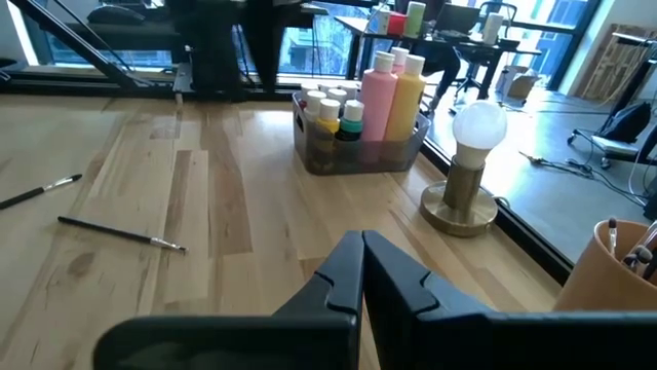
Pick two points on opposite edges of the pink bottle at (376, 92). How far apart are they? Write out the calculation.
Physical span ≈ 12.5 cm
Edge pixels: (367, 140), (385, 52)
Apparent span = √((385 - 367)² + (140 - 52)²) = 90 px
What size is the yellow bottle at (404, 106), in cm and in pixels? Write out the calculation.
Physical span ≈ 12.4 cm
Edge pixels: (397, 140), (417, 56)
Apparent span = √((417 - 397)² + (140 - 56)²) = 86 px
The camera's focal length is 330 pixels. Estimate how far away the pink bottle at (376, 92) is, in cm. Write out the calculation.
Depth = focal length · physical span / apparent span = 330 · 12.5 / 90 = 45.8 cm
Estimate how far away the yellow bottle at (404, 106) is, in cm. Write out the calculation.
Depth = focal length · physical span / apparent span = 330 · 12.4 / 86 = 47.6 cm
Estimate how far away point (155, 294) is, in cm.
28.7
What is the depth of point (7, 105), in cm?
54.1
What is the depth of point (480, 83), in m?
3.483
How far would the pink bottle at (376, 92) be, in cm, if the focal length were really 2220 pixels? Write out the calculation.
Depth = focal length · physical span / apparent span = 2220 · 12.5 / 90 = 308.3 cm
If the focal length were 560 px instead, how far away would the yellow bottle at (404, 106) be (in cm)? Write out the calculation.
Depth = focal length · physical span / apparent span = 560 · 12.4 / 86 = 80.7 cm
